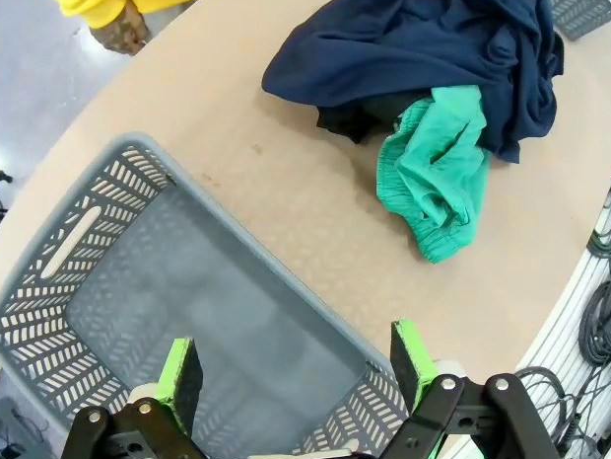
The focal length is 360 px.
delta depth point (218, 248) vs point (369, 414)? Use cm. 5.6 cm.
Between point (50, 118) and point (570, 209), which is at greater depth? Point (50, 118).
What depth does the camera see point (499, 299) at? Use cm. 37.3 cm.
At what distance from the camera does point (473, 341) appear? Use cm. 36.7 cm.
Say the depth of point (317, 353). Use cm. 34.7 cm.
